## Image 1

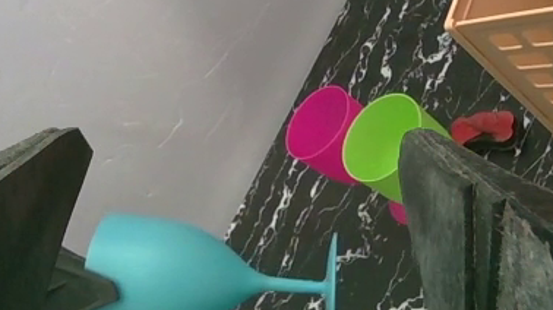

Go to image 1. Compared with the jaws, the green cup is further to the right in the image.
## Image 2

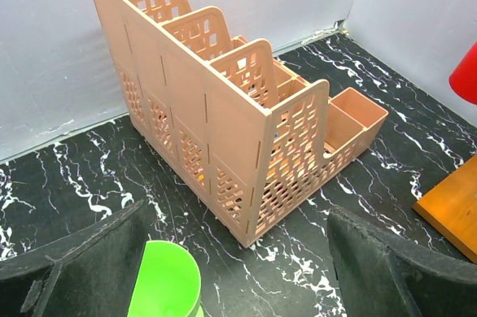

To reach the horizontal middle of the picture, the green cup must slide right.
